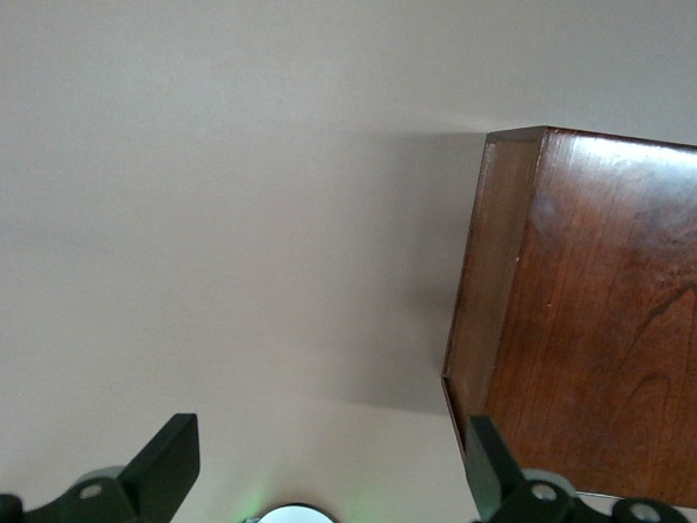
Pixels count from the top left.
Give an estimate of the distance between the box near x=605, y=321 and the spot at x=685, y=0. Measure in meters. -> approx 0.412 m
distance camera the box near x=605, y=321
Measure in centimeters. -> Approximately 40.4 cm.
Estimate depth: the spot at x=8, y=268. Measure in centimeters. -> About 65.5 cm.
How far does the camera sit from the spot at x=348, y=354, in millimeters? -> Its depth is about 655 mm.
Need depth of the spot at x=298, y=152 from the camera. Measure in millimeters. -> The depth is 594 mm.
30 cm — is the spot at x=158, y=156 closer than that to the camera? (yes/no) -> no
